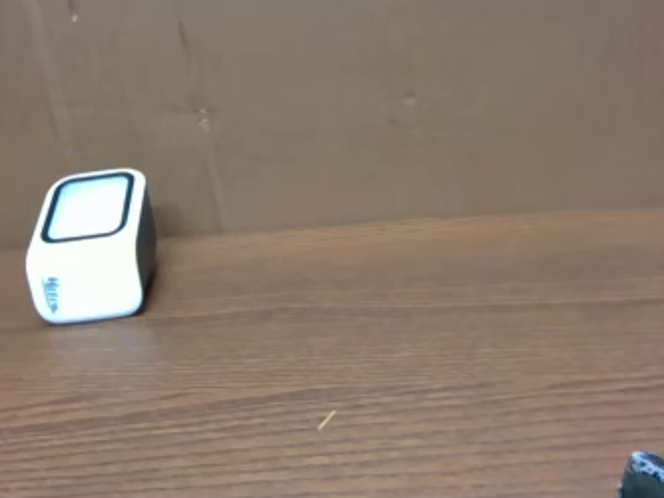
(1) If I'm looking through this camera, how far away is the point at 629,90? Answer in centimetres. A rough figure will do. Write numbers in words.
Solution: Fifty-six centimetres
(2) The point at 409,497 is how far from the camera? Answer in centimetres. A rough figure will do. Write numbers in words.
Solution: Thirty-two centimetres
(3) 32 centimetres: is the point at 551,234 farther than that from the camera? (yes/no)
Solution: Yes
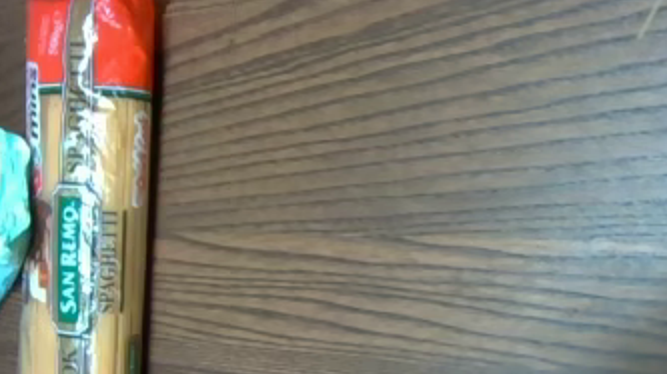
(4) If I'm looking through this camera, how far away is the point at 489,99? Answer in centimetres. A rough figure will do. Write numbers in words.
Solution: Twenty-eight centimetres
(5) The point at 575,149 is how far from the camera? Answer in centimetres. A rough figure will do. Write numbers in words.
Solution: Twenty-six centimetres
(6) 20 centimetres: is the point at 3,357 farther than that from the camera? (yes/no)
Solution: Yes
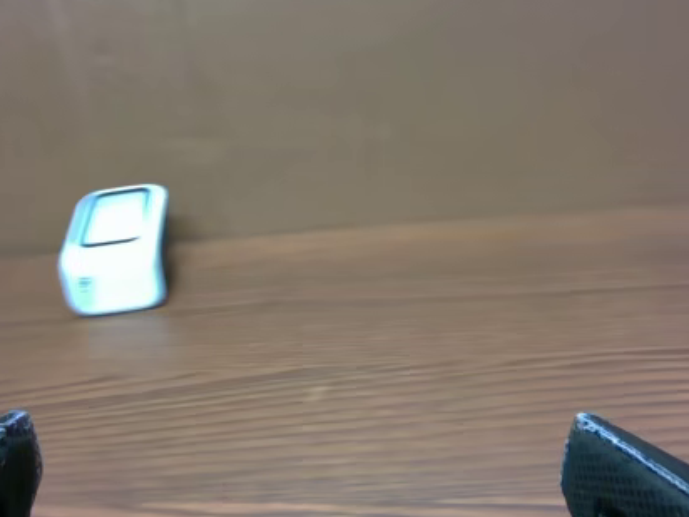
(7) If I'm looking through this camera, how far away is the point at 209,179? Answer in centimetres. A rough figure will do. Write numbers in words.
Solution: Sixty-two centimetres
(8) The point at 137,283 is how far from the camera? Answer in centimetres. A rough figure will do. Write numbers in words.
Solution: Fifty centimetres
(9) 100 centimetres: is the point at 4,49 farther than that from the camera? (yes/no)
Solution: No
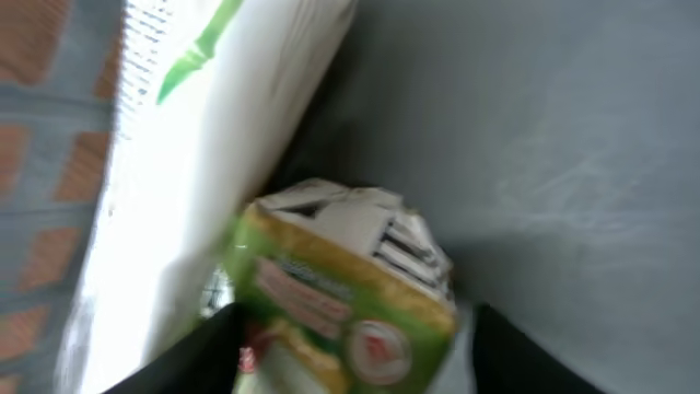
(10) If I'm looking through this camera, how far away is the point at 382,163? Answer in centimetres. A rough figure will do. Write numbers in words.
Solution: Eleven centimetres
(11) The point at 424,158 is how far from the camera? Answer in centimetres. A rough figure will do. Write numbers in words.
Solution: Eleven centimetres
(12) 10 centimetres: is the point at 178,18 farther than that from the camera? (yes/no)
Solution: No
